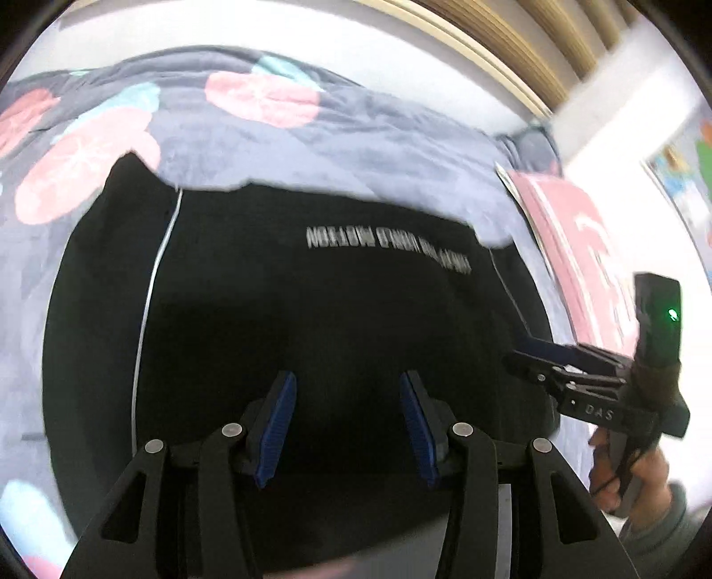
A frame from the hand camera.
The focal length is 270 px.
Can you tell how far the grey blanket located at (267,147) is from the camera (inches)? 12.8
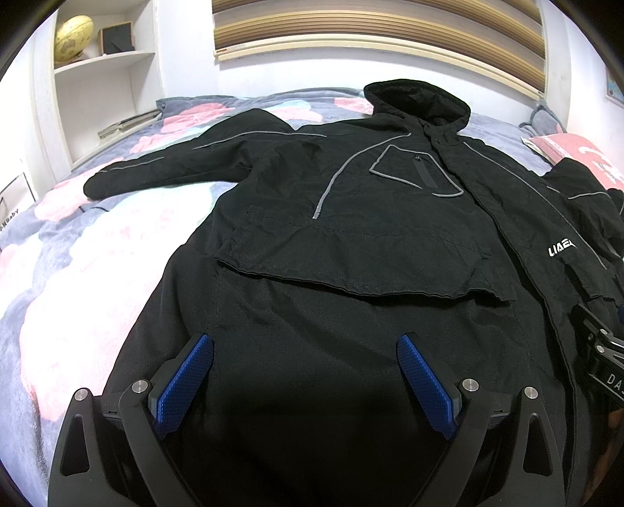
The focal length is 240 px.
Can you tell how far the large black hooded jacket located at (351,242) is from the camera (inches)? 4.7
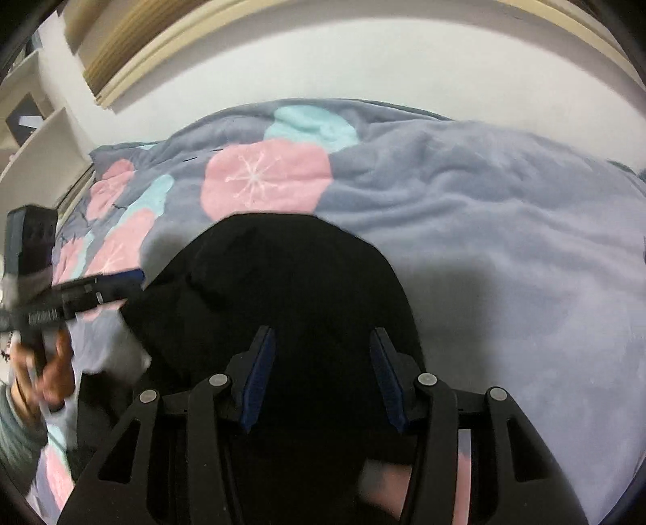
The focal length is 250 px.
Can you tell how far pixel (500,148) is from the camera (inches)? 9.2
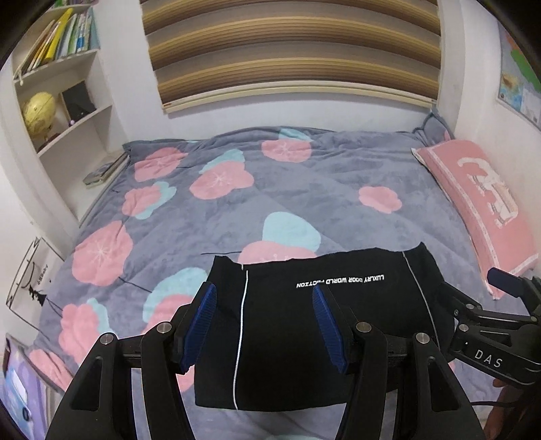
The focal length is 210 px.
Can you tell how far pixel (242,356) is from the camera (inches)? 12.4
